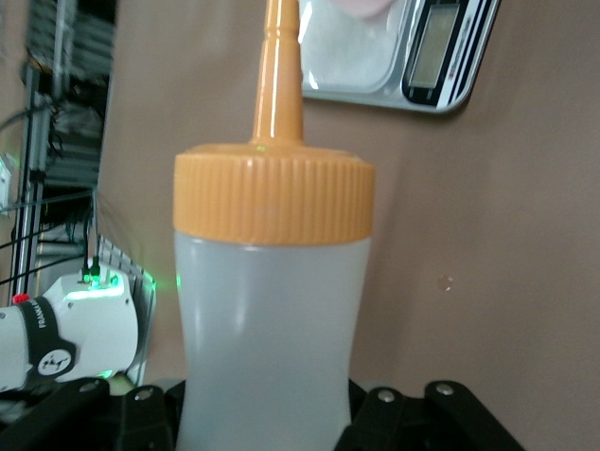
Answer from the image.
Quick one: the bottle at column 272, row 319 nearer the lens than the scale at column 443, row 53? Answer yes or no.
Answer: yes
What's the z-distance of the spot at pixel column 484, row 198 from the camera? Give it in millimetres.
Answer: 262 mm or so.
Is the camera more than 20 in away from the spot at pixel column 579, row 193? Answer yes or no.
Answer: no
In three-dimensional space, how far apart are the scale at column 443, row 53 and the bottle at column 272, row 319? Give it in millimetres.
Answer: The distance is about 258 mm.
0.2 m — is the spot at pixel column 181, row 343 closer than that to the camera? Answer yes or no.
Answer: no
